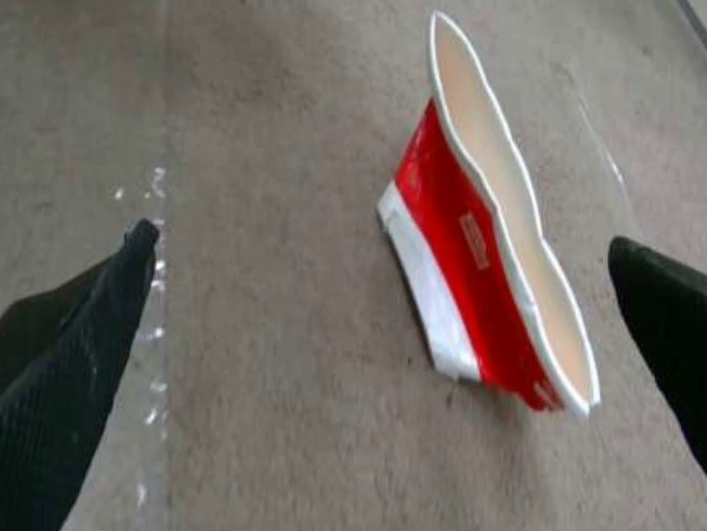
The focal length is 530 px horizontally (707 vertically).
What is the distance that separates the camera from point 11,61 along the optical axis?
22.7cm

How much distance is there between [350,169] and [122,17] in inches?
5.46

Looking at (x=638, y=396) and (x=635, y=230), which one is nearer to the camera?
(x=638, y=396)

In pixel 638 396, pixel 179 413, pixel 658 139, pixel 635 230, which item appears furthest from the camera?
pixel 658 139

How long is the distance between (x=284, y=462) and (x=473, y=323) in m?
0.112

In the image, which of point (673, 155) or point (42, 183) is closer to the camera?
point (42, 183)

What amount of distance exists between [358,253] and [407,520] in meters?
0.108

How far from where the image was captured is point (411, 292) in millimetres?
292

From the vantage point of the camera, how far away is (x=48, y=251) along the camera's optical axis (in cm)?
19.7

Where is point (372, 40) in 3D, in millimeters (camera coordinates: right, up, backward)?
(14, 125, -392)

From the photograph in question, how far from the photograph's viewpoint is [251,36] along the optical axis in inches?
12.92

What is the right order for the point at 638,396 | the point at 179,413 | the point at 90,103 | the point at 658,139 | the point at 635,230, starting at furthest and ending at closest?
the point at 658,139, the point at 635,230, the point at 638,396, the point at 90,103, the point at 179,413

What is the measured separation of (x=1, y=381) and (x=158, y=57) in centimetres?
23.0

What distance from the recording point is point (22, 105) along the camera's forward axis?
0.220 metres

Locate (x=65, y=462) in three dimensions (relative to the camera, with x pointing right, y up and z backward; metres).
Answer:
(-0.047, -0.024, -0.085)

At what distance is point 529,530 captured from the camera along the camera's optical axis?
0.257 meters

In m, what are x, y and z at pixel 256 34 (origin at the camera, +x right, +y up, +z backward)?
(-0.061, 0.109, -0.331)

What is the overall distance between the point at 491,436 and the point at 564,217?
19.9cm

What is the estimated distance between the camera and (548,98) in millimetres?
494

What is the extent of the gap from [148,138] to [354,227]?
112mm

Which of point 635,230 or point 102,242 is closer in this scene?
point 102,242

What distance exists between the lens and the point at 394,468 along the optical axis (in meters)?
0.237

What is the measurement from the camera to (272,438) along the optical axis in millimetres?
214
